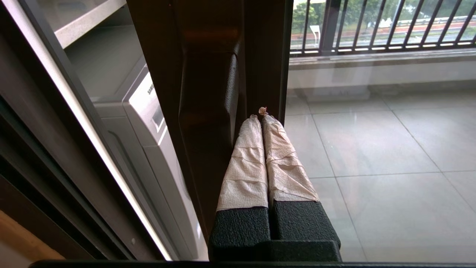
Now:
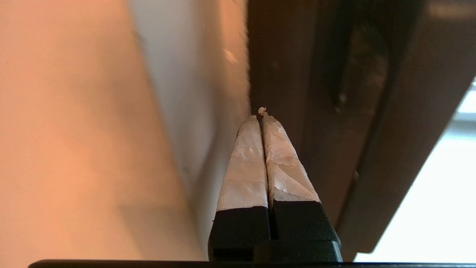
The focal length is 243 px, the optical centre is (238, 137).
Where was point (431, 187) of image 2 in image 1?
[350, 157]
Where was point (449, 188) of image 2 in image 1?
[364, 156]
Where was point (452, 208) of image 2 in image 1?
[365, 173]
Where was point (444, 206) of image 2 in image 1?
[359, 172]
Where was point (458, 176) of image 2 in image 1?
[372, 145]
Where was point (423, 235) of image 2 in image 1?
[340, 200]
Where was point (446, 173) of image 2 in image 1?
[363, 143]
